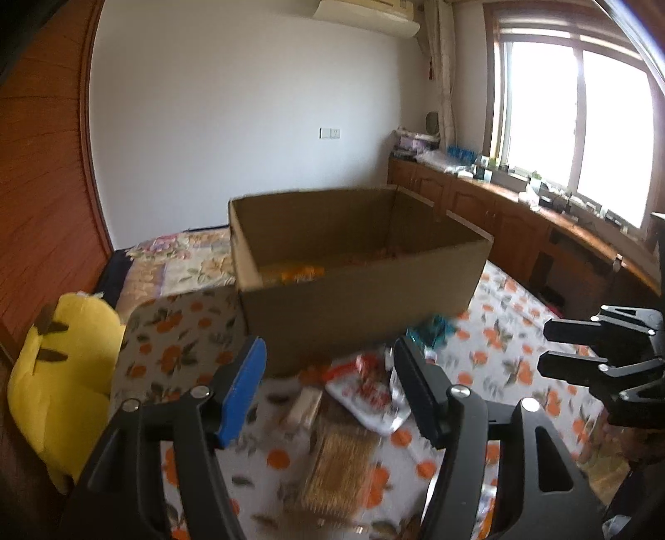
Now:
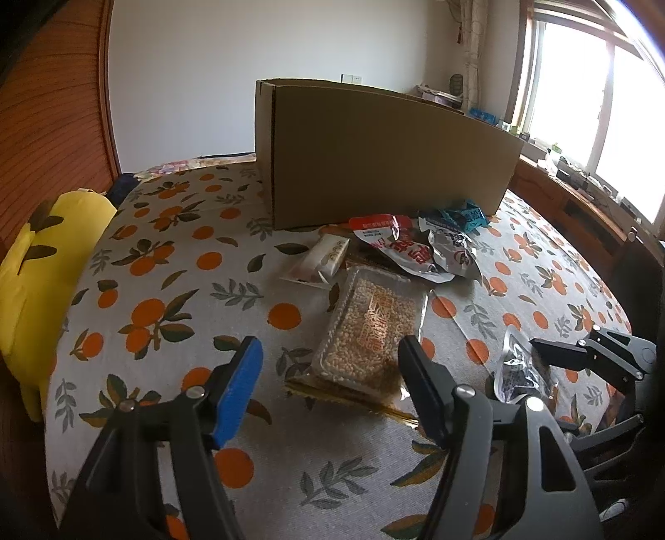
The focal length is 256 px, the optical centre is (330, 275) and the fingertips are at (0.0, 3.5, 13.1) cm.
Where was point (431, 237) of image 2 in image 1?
[393, 378]
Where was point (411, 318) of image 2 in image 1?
[366, 460]
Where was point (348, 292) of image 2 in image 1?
[319, 450]
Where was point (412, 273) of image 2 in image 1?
[368, 426]
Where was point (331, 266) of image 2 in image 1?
[309, 420]
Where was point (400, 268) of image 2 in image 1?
[358, 423]
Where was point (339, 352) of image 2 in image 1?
[314, 491]
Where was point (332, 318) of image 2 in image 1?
[309, 467]
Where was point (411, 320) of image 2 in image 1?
[366, 462]
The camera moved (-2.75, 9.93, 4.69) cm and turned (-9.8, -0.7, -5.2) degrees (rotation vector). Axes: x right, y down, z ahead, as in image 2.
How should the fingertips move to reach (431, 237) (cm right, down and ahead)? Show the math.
Match in image 1: (393, 378)
Lens distortion: too large to triangulate
Estimated depth ≈ 20.5 cm
Right of the camera ≈ 8.7 cm
Down from the camera ≈ -3.2 cm
Offset = (right, down, depth) - fingertips = (8.7, -3.2, 20.5) - (0.0, 3.5, 13.1) = (8.7, -6.7, 7.4) cm
If I closed now, would that point be between the fingertips? no
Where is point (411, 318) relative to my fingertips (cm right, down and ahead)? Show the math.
Match in image 1: (366, 460)
Lens distortion: too large to triangulate
Estimated depth ≈ 13.9 cm
Right of the camera ≈ 4.6 cm
Down from the camera ≈ 2.5 cm
Offset = (right, down, depth) - fingertips = (4.6, 2.5, 13.9) - (0.0, 3.5, 13.1) = (4.6, -1.0, 0.8) cm
If I closed now, would that point be between the fingertips? maybe
